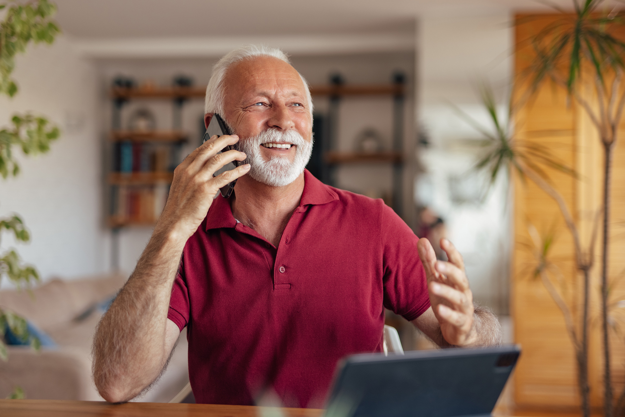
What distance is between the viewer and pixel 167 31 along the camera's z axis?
420cm

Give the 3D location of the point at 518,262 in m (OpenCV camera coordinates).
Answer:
(1.47, 0.39, 3.51)

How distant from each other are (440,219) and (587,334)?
1.55 meters

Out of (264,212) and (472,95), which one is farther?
(472,95)

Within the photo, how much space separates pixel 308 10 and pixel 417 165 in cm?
143

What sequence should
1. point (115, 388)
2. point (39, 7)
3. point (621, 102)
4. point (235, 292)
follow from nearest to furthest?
point (115, 388)
point (235, 292)
point (39, 7)
point (621, 102)

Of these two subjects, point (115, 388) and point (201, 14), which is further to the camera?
point (201, 14)

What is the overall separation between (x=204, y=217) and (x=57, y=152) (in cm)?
360

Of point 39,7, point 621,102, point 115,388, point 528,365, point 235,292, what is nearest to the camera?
point 115,388

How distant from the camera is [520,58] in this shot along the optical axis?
3525 millimetres

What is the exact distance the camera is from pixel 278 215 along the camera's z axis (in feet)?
4.60

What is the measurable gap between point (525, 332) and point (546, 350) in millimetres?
183

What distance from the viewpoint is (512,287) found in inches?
138

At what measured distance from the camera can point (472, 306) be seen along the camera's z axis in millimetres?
920

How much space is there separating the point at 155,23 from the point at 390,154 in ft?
7.49

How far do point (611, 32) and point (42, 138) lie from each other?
142 inches

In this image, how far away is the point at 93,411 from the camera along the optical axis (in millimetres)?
946

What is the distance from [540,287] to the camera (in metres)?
3.50

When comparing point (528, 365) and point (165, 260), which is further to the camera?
point (528, 365)

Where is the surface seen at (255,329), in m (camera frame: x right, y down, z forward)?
(-0.14, 0.30, 1.23)

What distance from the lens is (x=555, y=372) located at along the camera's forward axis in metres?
3.47

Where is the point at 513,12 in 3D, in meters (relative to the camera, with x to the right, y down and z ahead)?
(1.47, -1.43, 3.60)

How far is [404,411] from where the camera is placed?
0.73 meters
